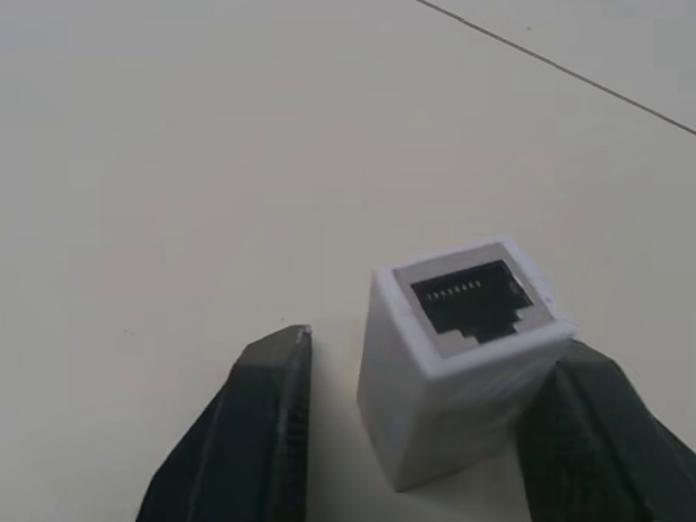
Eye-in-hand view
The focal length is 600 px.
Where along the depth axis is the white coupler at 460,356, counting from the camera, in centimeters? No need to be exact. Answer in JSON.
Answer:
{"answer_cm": 7}
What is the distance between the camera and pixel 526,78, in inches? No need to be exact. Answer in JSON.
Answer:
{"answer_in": 6}
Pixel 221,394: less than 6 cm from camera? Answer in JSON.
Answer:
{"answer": false}
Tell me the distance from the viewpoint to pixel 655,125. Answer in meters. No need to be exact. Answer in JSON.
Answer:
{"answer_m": 0.15}
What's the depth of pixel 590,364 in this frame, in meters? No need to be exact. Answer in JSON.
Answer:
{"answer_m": 0.08}
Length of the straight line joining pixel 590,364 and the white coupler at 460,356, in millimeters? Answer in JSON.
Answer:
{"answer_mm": 24}
